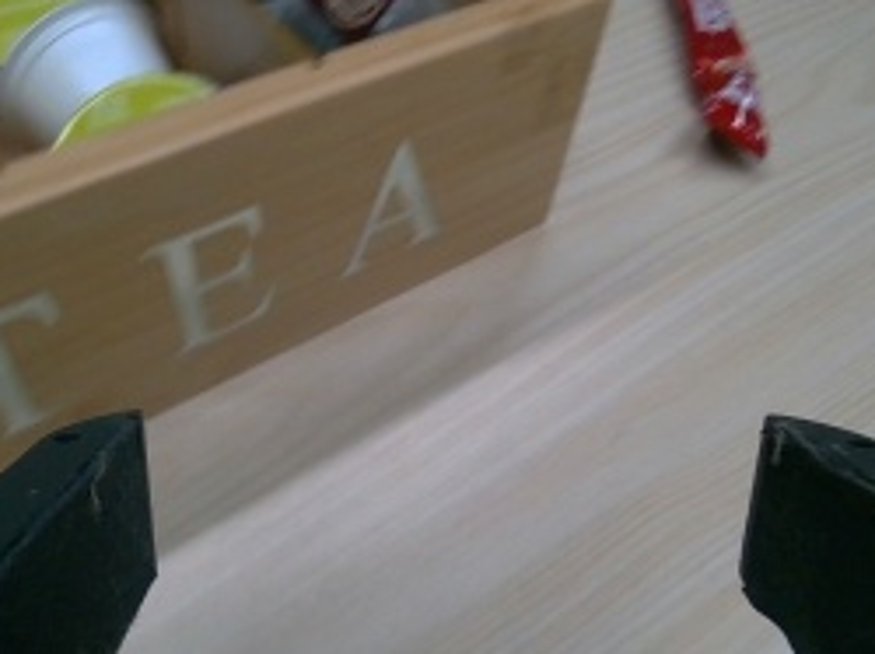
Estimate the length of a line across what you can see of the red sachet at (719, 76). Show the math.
Physical size: about 2.0 cm
Edge pixels: (696, 82), (751, 70)
Size in the image = sqrt((751 - 696)^2 + (82 - 70)^2) = 56 px
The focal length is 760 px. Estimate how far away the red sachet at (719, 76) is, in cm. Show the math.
Depth = focal length * physical size / size in the image = 760 * 2.0 / 56 = 27.1 cm
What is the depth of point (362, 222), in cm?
19.1
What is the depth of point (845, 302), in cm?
23.6
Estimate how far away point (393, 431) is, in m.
0.200
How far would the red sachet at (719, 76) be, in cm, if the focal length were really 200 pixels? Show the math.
Depth = focal length * physical size / size in the image = 200 * 2.0 / 56 = 7.1 cm
